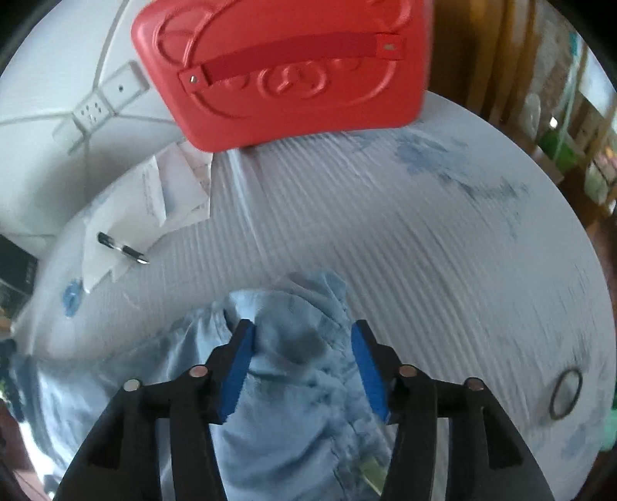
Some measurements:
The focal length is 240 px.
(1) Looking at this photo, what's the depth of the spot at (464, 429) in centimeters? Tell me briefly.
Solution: About 4.9 cm from the camera.
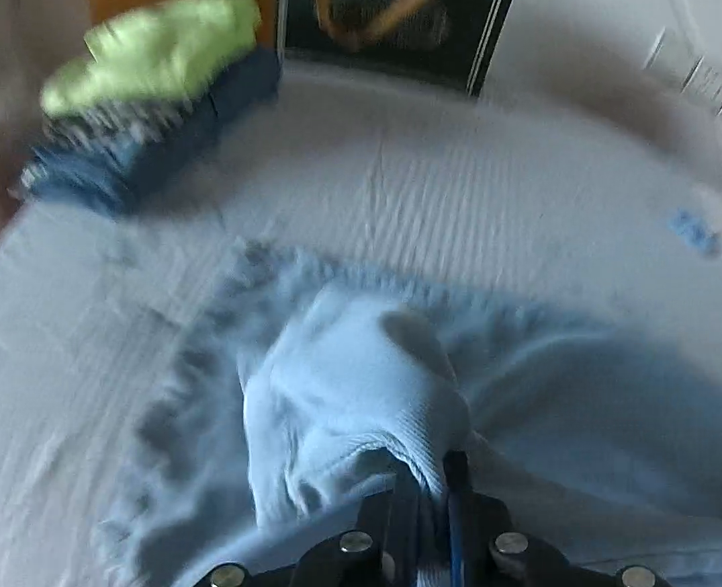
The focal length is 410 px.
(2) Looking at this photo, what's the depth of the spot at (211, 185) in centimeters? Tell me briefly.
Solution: About 33.1 cm from the camera.
